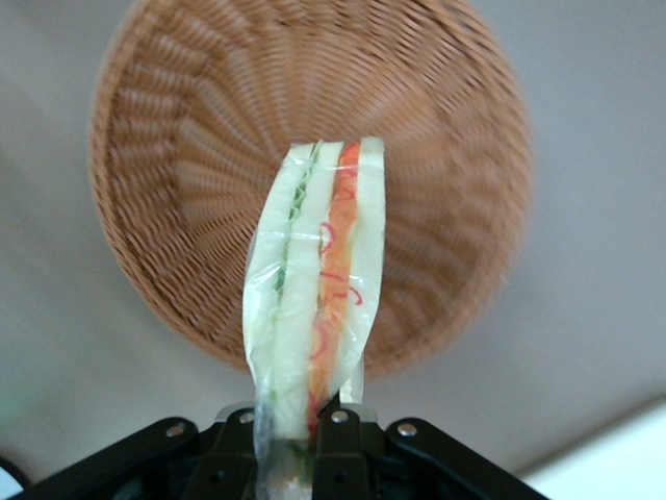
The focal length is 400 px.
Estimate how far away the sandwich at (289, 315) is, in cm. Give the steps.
True span ~ 4.6 cm
Edges: (242, 310), (371, 324)
Apparent span = sqrt((371 - 242)**2 + (324 - 310)**2) = 130 px
Depth = focal length * true span / apparent span = 400 * 4.6 / 130 = 14.2 cm
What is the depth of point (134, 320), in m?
0.391
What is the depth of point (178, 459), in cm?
10.4
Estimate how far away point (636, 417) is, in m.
0.325
